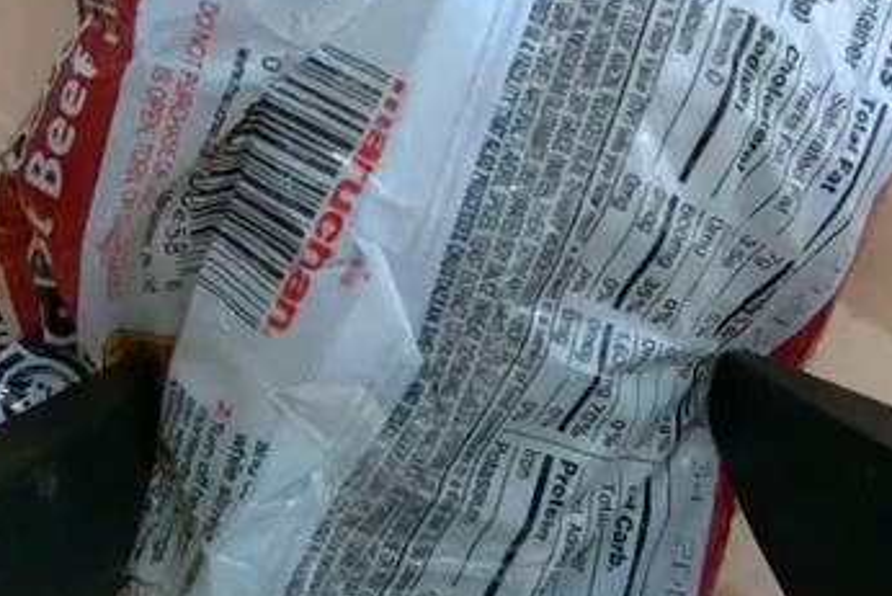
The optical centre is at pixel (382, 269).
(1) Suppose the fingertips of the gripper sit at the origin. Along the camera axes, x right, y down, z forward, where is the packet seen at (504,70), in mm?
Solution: (2, -37, -26)
